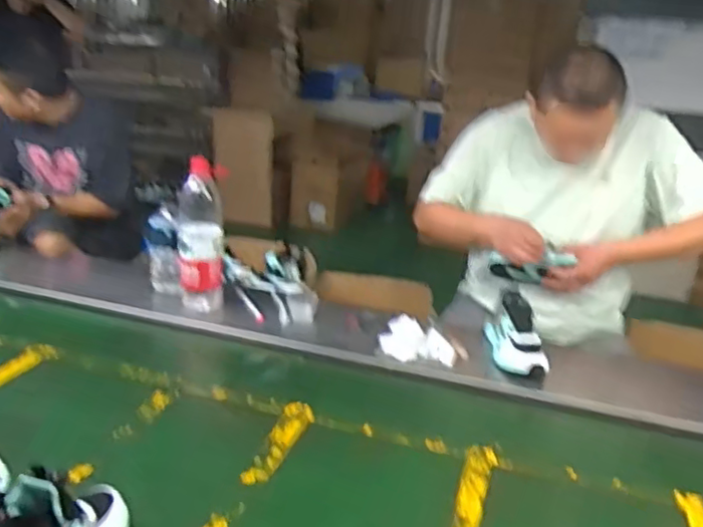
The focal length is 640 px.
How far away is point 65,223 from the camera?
5.455 ft

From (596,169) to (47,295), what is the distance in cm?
120.6

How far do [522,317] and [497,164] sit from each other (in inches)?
17.11

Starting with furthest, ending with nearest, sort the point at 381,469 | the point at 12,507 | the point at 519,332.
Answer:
the point at 519,332
the point at 381,469
the point at 12,507

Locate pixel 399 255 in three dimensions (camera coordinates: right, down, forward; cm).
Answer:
(22.1, -3.7, 298.8)

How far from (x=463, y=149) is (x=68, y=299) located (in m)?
0.946

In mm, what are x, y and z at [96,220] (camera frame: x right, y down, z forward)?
(-698, -118, 1752)

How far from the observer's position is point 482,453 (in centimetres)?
96.8

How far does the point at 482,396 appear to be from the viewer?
1187 millimetres

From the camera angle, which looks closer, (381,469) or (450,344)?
(381,469)

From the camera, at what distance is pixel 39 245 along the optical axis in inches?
62.65

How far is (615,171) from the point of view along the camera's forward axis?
4.598 feet

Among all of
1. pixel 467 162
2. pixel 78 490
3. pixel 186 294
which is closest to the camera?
pixel 78 490

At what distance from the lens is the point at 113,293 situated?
6.186ft

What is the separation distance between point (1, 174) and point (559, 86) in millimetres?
1465

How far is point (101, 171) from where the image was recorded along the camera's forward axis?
6.168 ft

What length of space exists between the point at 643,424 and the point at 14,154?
1721 millimetres

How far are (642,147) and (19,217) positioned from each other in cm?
144.2

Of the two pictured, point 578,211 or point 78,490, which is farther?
point 578,211

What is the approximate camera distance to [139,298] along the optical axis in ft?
6.395

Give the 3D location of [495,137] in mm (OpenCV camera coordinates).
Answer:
(325, -286, 1463)

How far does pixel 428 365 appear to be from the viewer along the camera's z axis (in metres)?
1.178
